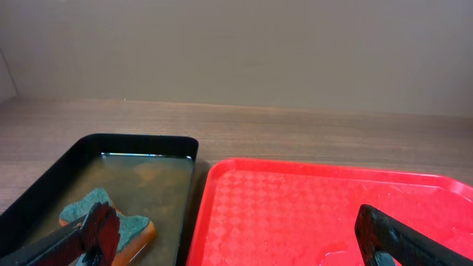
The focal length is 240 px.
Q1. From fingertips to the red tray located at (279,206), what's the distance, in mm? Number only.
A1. 242

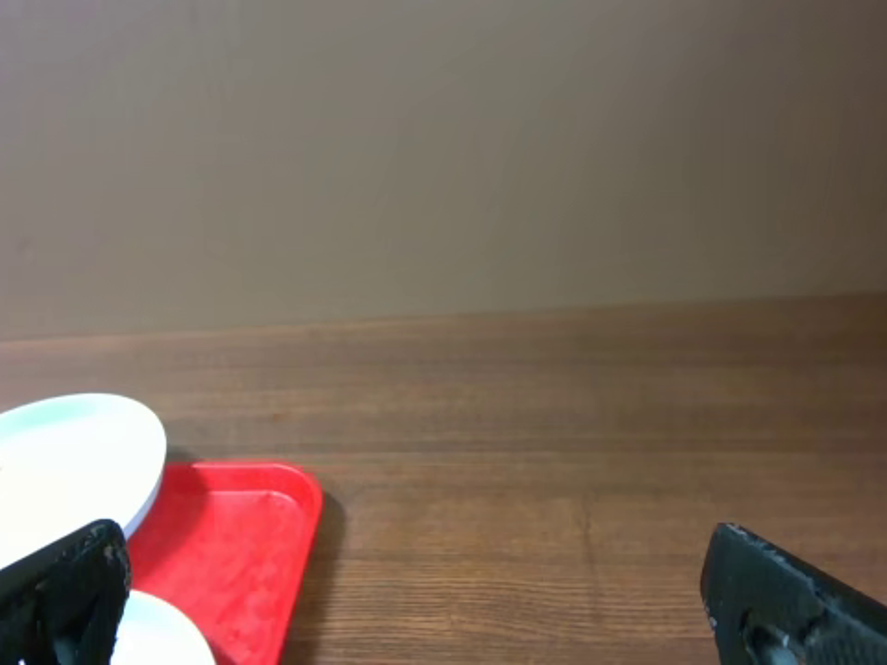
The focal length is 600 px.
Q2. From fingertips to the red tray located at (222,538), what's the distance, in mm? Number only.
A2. 298

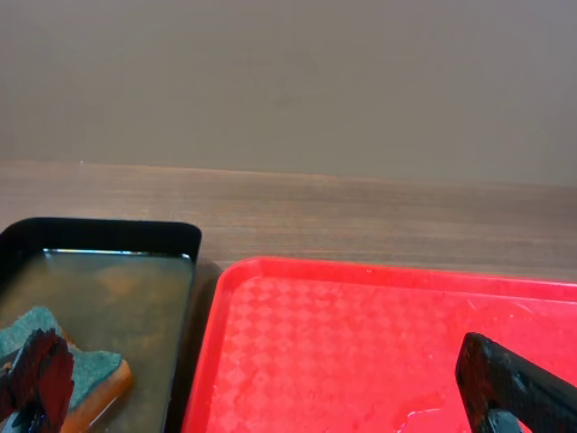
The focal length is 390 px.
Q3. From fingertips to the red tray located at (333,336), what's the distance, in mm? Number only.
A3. 242

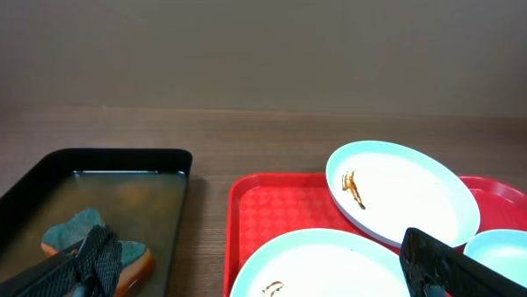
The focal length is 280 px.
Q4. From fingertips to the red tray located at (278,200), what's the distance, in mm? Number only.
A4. 272

